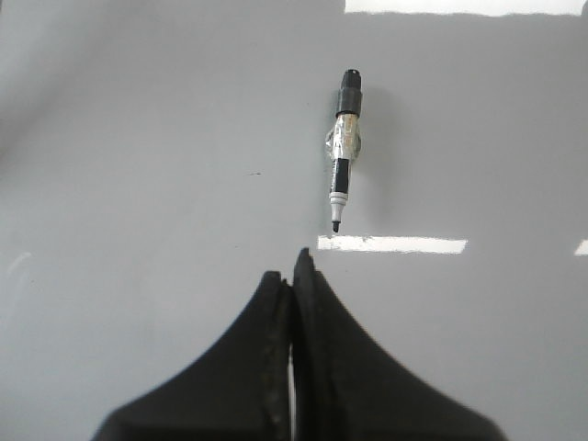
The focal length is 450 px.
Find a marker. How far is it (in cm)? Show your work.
Pixel: (342, 148)
Opposite edges: (341, 219), (344, 72)
Apparent size = sqrt((344 - 341)**2 + (219 - 72)**2) = 147 px
True size ~ 12.6 cm
Distance from the camera = focal length * true size / apparent size = 450 * 12.6 / 147 = 38.6 cm
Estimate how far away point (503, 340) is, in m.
0.356
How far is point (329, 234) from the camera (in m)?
0.370
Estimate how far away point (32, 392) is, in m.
0.345
